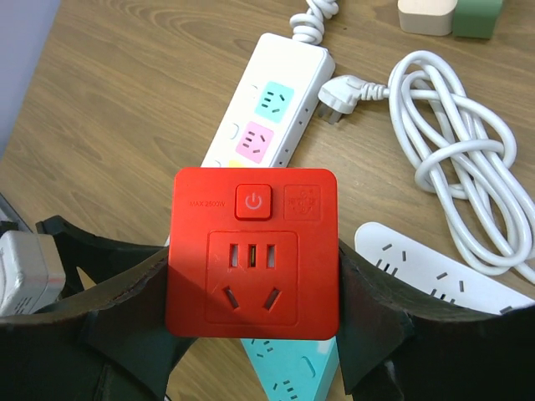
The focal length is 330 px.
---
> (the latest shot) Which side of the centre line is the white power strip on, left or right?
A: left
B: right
B
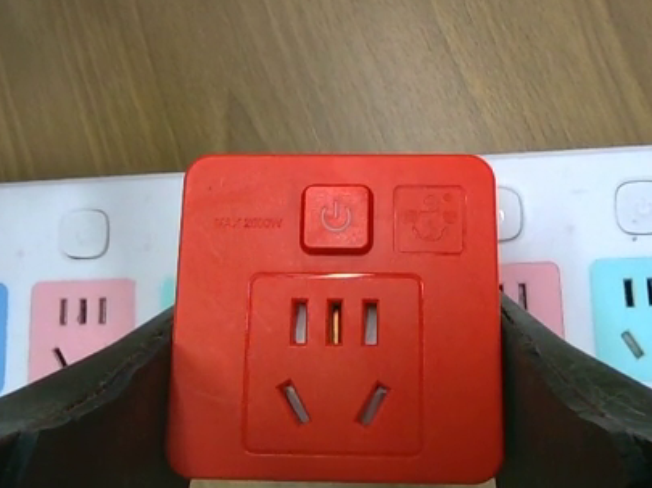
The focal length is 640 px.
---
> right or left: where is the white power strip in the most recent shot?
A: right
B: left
B
